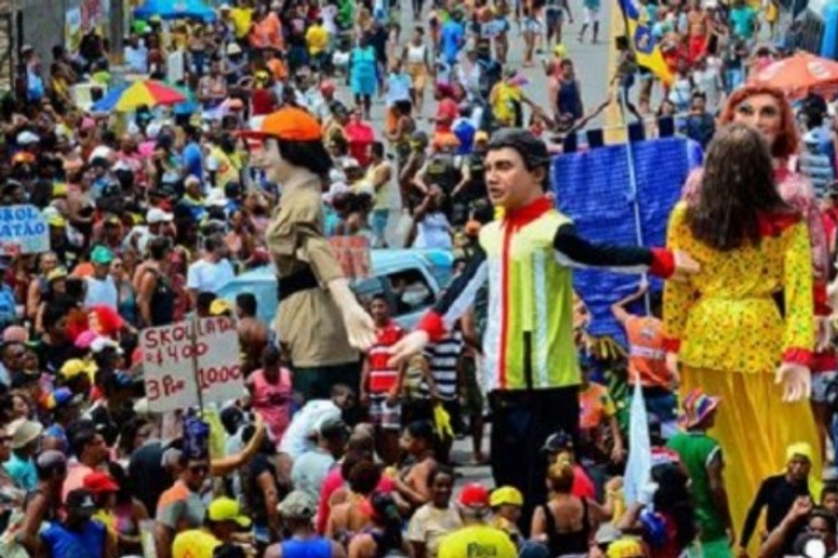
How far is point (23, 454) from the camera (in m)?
18.91
